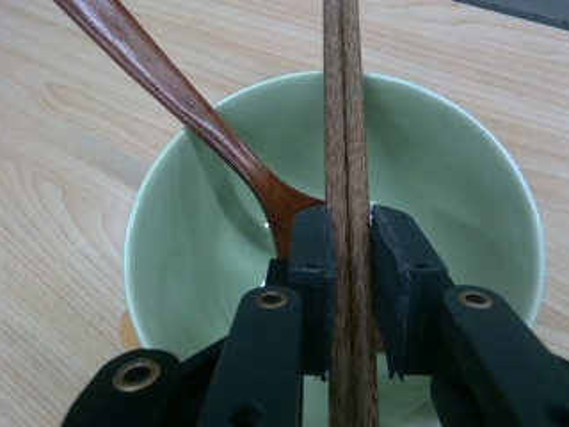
What distance is the reddish-brown wooden spoon at (x=180, y=91) from the camera at? Answer in a sentence.
Answer: From the viewpoint of this photo, the reddish-brown wooden spoon at (x=180, y=91) is 11.2 centimeters away.
What distance is the pale green bowl at (x=463, y=178) from the camera at? Answer in a sentence.
Answer: From the viewpoint of this photo, the pale green bowl at (x=463, y=178) is 13.2 centimeters away.
What distance is the point at (x=464, y=128) from the camera at? Answer in a sentence.
Answer: From the viewpoint of this photo, the point at (x=464, y=128) is 12.6 centimeters away.
What distance is the point at (x=160, y=203) from the camera at? Answer in a sentence.
Answer: From the viewpoint of this photo, the point at (x=160, y=203) is 13.0 centimeters away.
What distance is the point at (x=384, y=166) from the camera at? Answer in a sentence.
Answer: From the viewpoint of this photo, the point at (x=384, y=166) is 15.8 centimeters away.
What distance is the point at (x=196, y=141) from the camera at? Answer in a sentence.
Answer: From the viewpoint of this photo, the point at (x=196, y=141) is 13.5 centimeters away.
The point at (x=153, y=219) and the point at (x=160, y=34): which one is nearer to the camera? Answer in a sentence.
Answer: Of the point at (x=153, y=219) and the point at (x=160, y=34), the shallower in depth is the point at (x=153, y=219).
